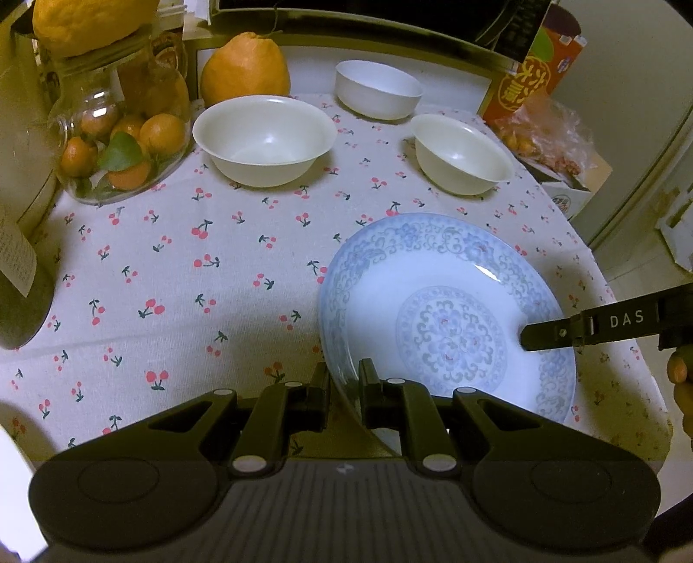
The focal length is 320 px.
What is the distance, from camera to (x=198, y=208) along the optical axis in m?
0.22

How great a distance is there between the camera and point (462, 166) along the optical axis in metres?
0.33

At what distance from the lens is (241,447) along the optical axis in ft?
0.21

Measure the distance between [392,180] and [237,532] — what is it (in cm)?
29.2

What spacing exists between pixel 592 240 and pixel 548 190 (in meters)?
0.27

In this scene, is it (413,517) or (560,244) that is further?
(560,244)

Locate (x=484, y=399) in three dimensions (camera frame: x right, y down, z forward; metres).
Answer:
(0.042, 0.031, 0.086)

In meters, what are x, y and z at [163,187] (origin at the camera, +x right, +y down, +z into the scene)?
(-0.146, -0.087, 0.223)

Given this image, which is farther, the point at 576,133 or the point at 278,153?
the point at 576,133

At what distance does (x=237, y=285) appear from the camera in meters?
0.19

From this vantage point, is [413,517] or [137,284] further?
[137,284]

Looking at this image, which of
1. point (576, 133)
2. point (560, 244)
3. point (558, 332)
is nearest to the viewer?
point (558, 332)

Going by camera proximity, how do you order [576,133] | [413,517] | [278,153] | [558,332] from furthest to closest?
[576,133] > [278,153] > [558,332] > [413,517]

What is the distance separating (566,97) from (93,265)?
3.159 ft

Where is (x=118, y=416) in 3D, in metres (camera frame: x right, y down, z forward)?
(-0.123, 0.067, 0.135)

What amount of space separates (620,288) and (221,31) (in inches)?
41.67

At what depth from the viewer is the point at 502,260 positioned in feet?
0.75

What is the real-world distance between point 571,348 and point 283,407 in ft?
0.66

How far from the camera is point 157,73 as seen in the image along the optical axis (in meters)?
0.18

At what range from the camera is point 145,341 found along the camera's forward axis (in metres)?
0.16

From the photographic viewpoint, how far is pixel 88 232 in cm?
18.6

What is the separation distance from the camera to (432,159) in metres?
0.27

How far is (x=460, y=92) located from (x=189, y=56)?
422 mm
